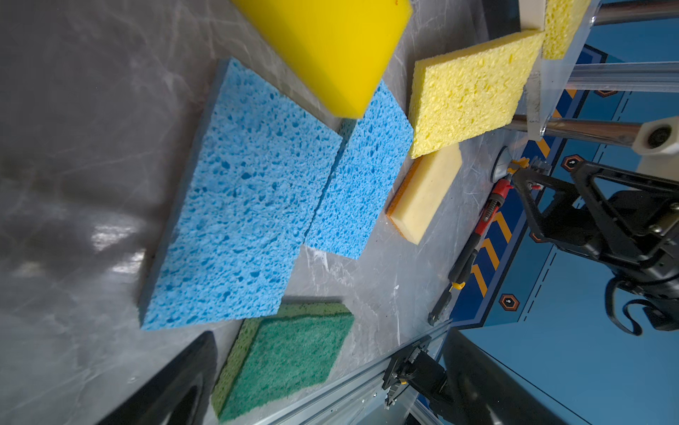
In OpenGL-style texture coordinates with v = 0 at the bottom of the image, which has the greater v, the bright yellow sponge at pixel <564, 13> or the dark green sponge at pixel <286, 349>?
the bright yellow sponge
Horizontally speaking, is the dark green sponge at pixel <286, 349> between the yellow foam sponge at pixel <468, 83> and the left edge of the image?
yes
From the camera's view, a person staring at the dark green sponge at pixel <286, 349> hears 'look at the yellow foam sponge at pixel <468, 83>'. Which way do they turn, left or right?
right
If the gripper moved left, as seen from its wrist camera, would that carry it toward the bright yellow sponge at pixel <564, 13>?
no
